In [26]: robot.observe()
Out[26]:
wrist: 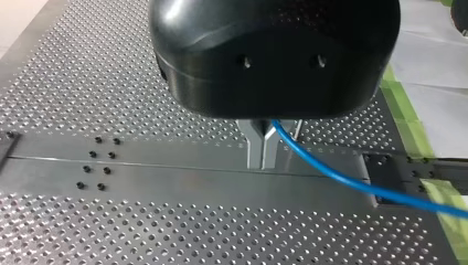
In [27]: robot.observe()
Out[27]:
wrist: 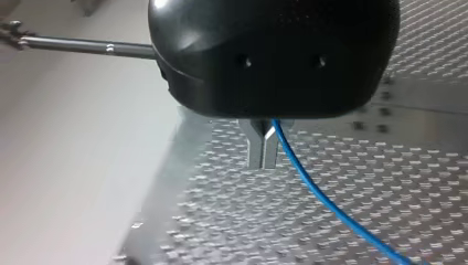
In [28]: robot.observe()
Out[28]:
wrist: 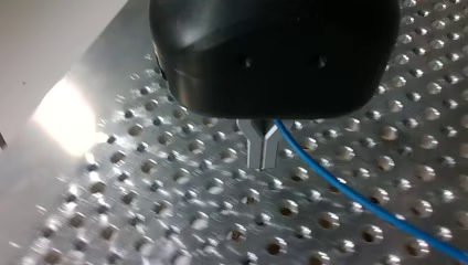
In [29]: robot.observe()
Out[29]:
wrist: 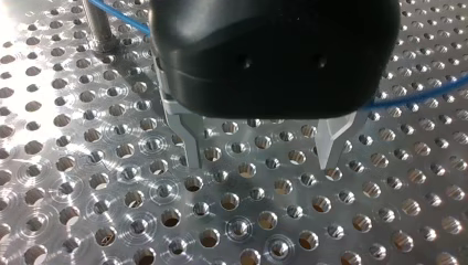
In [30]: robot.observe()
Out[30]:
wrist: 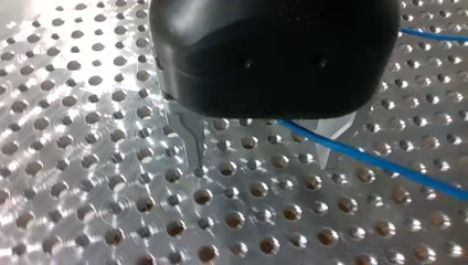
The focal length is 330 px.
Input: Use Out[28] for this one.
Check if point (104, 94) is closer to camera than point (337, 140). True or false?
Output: False.
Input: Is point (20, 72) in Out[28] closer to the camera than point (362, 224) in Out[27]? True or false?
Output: True.
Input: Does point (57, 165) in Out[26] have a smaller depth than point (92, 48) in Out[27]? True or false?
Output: True.
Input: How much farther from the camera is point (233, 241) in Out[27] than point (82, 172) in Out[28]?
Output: 200 millimeters.
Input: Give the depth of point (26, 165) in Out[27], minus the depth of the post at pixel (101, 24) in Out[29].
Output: 337 millimeters.
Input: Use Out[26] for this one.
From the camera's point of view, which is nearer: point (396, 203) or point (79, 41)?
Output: Point (396, 203).
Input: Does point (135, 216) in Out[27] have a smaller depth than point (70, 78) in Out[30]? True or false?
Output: False.
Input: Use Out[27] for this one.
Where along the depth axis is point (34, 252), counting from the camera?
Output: 436 millimeters.
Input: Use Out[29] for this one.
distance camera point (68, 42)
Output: 216 millimeters.
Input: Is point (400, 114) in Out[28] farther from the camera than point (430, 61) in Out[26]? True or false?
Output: False.
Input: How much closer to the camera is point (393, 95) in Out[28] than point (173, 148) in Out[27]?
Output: 286 millimeters.
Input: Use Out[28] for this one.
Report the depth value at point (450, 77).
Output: 206 millimeters.
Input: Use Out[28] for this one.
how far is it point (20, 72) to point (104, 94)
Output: 80 millimeters.
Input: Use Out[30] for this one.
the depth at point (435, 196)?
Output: 171 millimeters.
